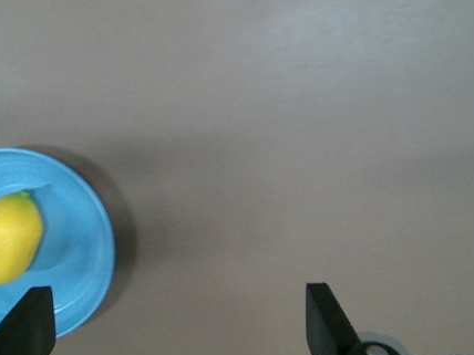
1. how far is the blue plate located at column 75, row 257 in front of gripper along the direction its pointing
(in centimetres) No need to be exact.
Approx. 24 cm
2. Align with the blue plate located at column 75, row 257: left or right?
Left
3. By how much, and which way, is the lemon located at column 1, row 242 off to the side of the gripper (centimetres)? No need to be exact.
Left 17 cm
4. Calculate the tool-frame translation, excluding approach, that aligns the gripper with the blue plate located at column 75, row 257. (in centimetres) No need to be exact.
Left 12 cm; down 9 cm
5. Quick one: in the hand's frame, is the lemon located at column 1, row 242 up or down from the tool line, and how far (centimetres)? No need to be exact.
Down 6 cm
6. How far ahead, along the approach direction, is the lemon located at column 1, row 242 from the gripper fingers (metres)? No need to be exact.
Approx. 0.20 m
